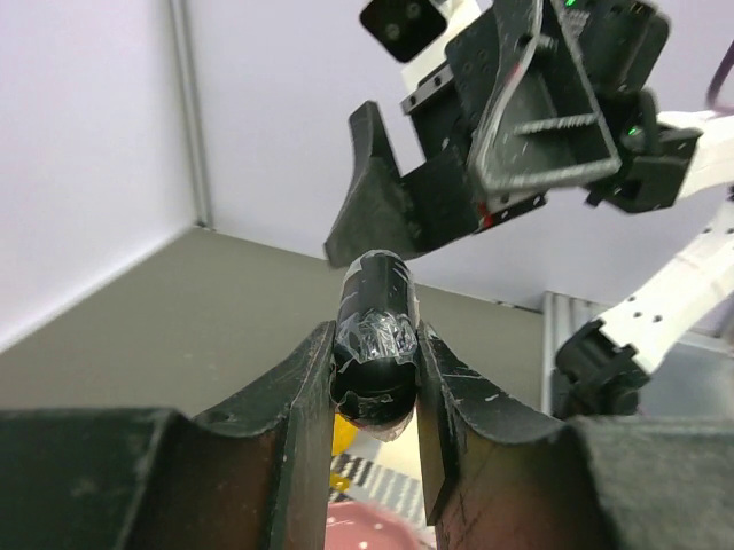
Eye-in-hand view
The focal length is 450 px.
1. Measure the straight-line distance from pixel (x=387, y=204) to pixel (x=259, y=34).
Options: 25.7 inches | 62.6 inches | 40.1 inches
25.7 inches
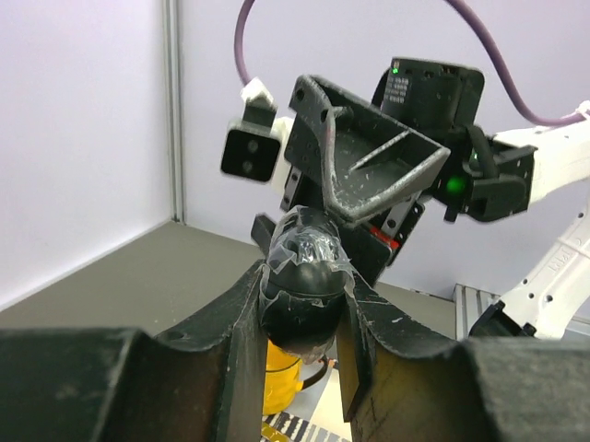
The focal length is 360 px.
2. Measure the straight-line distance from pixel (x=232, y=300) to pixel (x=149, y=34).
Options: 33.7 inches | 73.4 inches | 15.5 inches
33.7 inches
